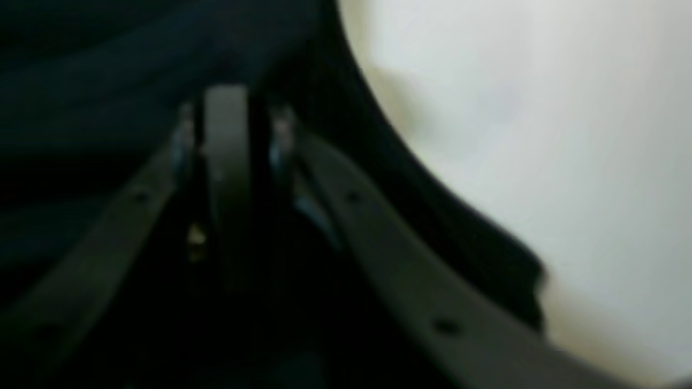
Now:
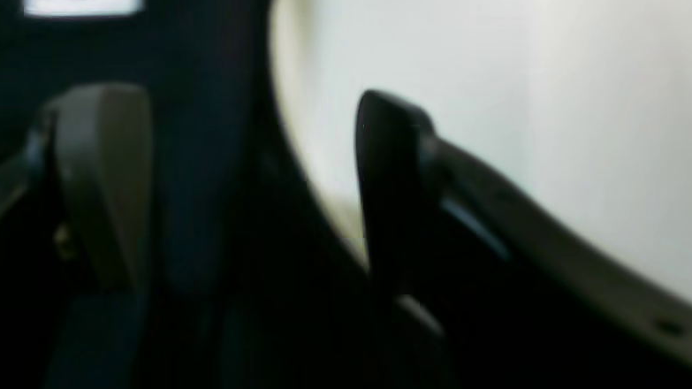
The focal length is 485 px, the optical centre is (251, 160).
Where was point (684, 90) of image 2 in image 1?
out of view
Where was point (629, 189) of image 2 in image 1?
[623, 38]
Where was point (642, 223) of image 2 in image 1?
[633, 69]
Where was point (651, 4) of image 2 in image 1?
out of view
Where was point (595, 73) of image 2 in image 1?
out of view
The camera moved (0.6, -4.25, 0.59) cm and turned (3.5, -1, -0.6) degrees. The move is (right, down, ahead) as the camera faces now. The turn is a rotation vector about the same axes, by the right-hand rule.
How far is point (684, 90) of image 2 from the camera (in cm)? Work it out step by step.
In image 1: out of view, so can't triangulate
Depth ≈ 17.9 cm
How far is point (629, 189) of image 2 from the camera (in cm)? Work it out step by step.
In image 1: (623, 38)
Lens distortion: small
With the camera's turn undone = (623, 38) rotated by (-3.5, 1, 0.6) degrees = (633, 72)
Parallax in y = 72 − 189 = -117 px
Pixels from centre = 72 − 160 = -88 px
Depth = (focal length × move down − pixels from centre × move ahead) / parallax = (485 × (-4.25) − (-88) × 0.59) / (-117) = (-2061.25 − (-51.92)) / (-117) = -2009.33 / (-117) = 17.2 cm
